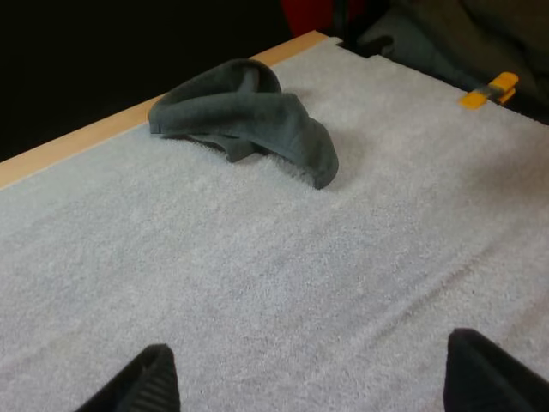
From the viewpoint of this photo, pixel (341, 263) is 0.42 metres away.
Comparing pixel (26, 152) and pixel (277, 27), the smaller distance from the camera belongs to pixel (26, 152).
The distance from the camera to pixel (435, 153) comes out to 0.51 metres.
From where the picture was taken, pixel (391, 28) is about 0.70 metres away.
From the viewpoint of this photo, pixel (64, 74) is 0.59 metres away.
